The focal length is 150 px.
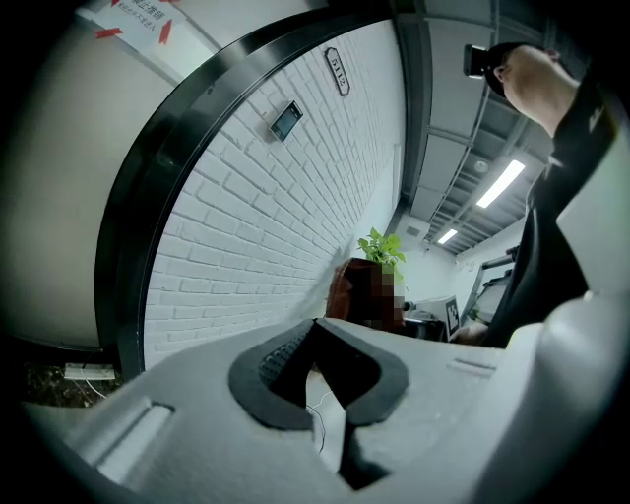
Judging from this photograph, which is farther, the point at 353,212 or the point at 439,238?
the point at 439,238

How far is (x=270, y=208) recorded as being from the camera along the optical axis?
1.874ft

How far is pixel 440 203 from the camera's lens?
2.588 m

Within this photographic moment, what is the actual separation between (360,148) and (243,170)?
0.902 m

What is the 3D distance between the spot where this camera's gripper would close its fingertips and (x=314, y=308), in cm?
161.9

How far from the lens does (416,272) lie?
152.41 inches

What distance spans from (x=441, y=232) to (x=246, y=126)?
5491 mm

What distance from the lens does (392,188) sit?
238.1cm

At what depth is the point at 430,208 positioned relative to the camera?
2.943m

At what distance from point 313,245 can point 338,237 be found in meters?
0.364

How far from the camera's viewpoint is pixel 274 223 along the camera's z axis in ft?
2.058

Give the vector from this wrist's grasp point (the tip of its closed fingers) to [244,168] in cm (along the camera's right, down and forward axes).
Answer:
(-23.5, -31.7, 30.4)

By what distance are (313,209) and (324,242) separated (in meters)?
0.338

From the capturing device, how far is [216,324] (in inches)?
22.38

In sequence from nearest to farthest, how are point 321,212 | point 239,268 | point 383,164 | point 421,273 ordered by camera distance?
point 239,268 < point 321,212 < point 383,164 < point 421,273

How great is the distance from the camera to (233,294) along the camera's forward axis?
0.600 meters

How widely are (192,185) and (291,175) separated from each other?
0.382m

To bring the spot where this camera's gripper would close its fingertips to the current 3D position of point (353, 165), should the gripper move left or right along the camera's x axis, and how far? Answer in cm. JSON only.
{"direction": "right", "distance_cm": 26.5}

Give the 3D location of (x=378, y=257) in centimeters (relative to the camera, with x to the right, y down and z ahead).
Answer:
(66.8, 7.0, 150.8)

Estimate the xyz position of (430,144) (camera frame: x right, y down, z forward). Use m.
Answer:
(1.713, -1.592, 1.595)

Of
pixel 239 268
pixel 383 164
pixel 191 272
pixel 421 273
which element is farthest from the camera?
pixel 421 273

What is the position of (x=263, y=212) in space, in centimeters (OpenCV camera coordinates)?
(-20.5, -15.2, 55.4)

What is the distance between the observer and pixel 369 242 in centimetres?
155.8

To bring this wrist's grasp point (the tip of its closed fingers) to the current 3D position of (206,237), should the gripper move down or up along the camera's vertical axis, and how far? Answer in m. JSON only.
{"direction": "up", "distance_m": 0.095}

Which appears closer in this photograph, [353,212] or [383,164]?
[353,212]

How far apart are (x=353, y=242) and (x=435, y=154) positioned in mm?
1992

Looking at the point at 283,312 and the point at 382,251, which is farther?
the point at 382,251
